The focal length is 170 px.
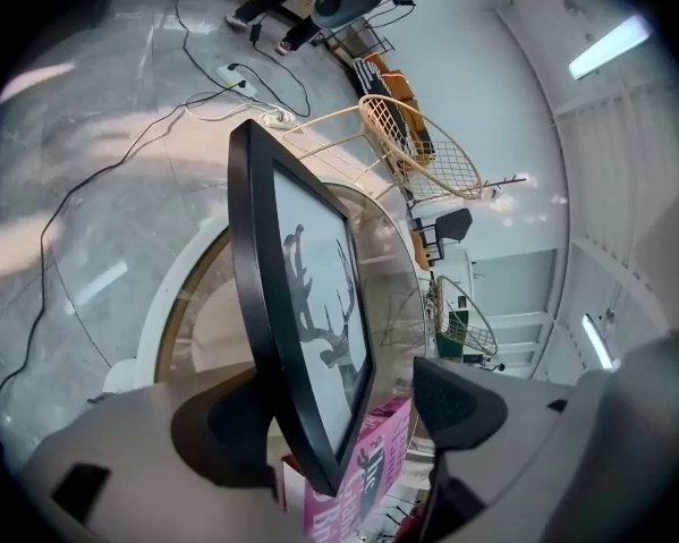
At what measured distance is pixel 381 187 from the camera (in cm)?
160.7

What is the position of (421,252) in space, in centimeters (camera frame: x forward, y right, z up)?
(113.3, 57.6, 13.9)

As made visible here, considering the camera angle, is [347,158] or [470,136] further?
[470,136]

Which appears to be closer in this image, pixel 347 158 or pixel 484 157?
pixel 347 158

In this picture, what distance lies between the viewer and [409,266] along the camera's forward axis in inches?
17.56

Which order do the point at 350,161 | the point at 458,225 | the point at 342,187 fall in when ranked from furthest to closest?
the point at 458,225, the point at 350,161, the point at 342,187

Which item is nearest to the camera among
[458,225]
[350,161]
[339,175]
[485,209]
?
[339,175]

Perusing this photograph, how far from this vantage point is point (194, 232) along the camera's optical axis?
1.341 ft

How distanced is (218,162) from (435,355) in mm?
3890

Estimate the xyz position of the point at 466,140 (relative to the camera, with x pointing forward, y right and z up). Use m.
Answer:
(1.770, 1.829, 1.947)

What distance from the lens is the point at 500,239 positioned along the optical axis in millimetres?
2127

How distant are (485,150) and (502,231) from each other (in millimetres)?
1296

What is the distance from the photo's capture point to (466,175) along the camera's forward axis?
202.7 cm

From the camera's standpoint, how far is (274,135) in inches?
26.00

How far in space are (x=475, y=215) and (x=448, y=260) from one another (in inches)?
33.45

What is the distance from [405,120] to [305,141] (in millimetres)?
1996

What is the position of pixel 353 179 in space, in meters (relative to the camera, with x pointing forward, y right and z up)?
(1.176, 0.096, 0.680)

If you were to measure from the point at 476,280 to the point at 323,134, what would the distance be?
10.903 ft

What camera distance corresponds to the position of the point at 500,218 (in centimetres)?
199.9

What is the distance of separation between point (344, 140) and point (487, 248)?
121.76 inches

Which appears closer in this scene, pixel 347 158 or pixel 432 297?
pixel 432 297

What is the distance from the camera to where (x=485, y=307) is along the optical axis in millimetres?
2773

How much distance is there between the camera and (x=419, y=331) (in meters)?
0.482
